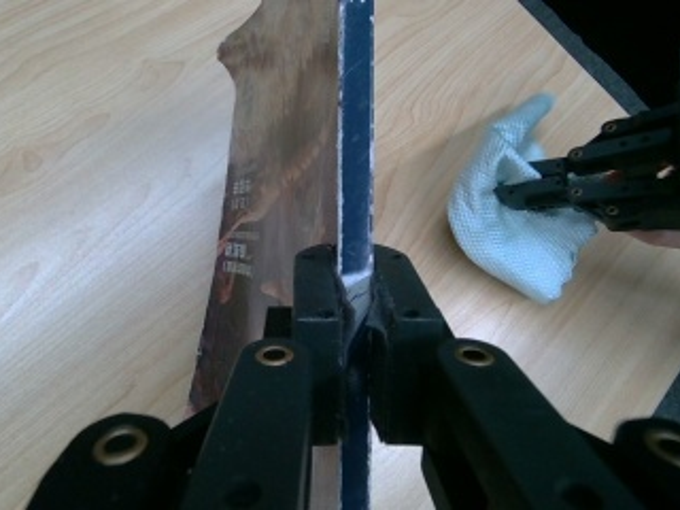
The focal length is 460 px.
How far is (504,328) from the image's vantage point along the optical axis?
1.129 ft

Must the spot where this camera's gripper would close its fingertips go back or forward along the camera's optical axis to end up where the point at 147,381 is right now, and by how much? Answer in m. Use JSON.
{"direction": "forward", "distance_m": 0.152}

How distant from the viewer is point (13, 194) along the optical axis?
0.881 feet

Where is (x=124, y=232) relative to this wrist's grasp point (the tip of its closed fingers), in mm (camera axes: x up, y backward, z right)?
(21, -170, -139)

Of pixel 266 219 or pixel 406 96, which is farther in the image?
pixel 406 96

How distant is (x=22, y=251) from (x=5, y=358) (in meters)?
0.06

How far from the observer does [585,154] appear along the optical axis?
28.5 centimetres

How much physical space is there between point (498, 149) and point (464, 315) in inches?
4.59

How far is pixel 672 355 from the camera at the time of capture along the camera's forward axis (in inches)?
14.96

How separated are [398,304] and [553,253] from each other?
27.3 cm

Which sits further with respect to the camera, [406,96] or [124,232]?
[406,96]

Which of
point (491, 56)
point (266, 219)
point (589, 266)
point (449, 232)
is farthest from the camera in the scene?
point (491, 56)

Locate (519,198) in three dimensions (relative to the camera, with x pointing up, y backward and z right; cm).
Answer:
(3.5, -29.9, 11.2)

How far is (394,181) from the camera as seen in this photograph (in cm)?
35.1

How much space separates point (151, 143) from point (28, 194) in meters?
0.08

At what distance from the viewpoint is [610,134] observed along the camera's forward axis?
11.10 inches

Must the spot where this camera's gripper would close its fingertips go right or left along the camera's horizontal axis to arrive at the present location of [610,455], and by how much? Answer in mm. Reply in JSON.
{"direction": "right", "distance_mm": 33}

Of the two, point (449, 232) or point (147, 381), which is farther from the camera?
point (449, 232)

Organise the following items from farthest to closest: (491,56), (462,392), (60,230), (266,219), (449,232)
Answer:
(491,56), (449,232), (60,230), (266,219), (462,392)

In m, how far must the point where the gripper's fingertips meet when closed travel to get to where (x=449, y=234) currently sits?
0.25

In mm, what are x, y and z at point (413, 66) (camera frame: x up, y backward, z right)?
(155, -385, 59)

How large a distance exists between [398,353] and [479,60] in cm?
39.2

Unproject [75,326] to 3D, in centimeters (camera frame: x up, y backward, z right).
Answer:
(-4.3, -26.1, -15.8)

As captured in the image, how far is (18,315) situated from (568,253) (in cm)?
35.3

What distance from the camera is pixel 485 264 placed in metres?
0.32

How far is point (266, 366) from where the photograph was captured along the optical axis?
69 millimetres

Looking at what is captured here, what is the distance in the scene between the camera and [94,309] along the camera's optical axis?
0.27 meters
